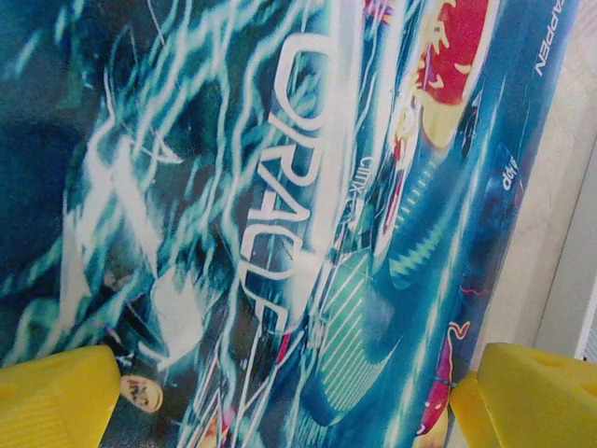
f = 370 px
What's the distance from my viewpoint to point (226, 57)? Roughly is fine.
About 10 cm.
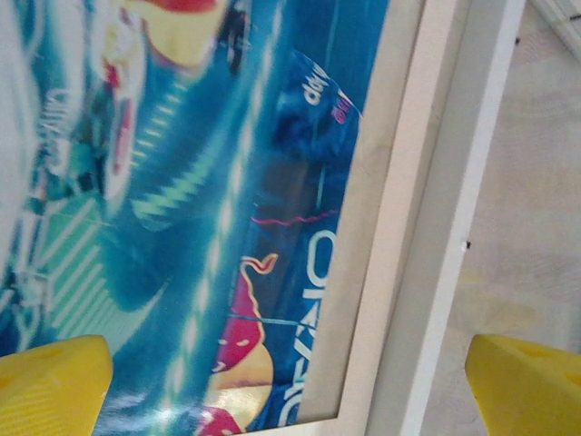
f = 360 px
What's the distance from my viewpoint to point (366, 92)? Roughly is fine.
About 19 cm.
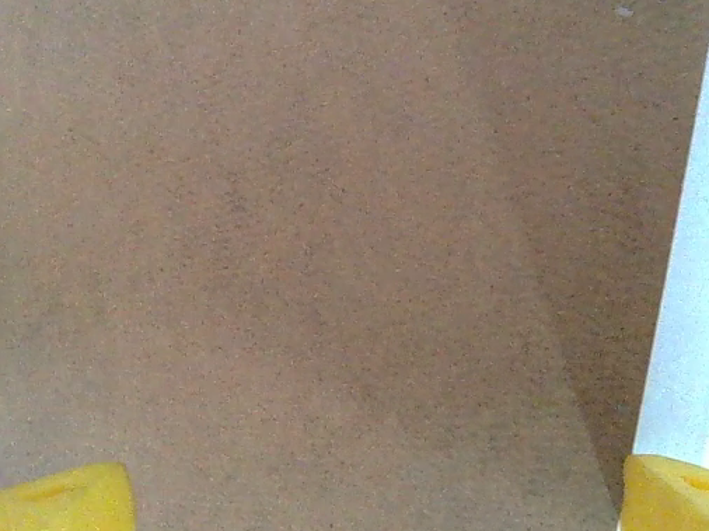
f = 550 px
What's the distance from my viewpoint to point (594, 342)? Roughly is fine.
About 10 cm.
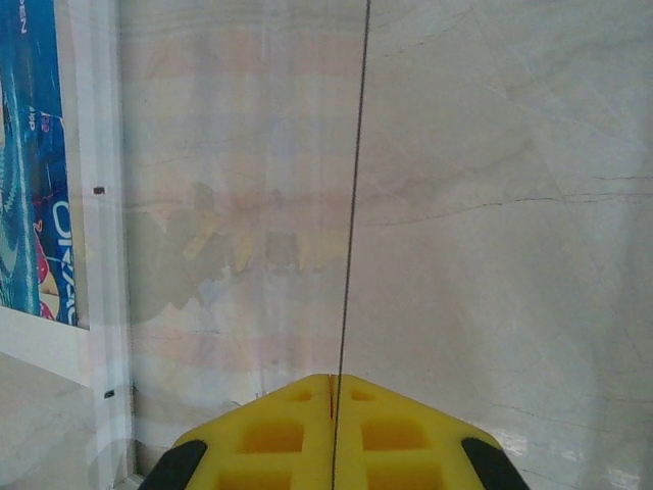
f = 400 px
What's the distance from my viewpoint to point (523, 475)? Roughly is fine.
About 17 cm.
